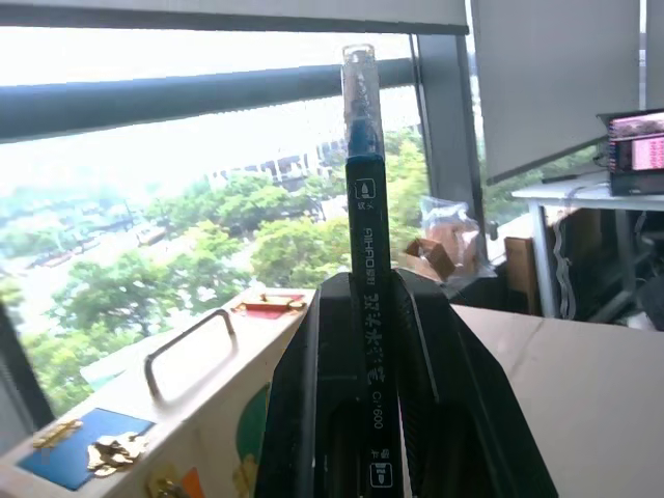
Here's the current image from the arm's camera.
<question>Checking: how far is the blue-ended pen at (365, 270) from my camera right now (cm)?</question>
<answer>Depth: 8.7 centimetres.</answer>
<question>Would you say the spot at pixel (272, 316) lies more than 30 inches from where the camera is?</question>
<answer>no</answer>
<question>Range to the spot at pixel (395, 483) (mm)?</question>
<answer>76 millimetres or so.</answer>
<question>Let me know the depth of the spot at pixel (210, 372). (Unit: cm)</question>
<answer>34.2 centimetres.</answer>
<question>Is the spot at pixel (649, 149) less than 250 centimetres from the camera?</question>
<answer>yes</answer>
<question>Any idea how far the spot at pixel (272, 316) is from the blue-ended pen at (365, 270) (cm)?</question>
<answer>About 35.0 centimetres.</answer>
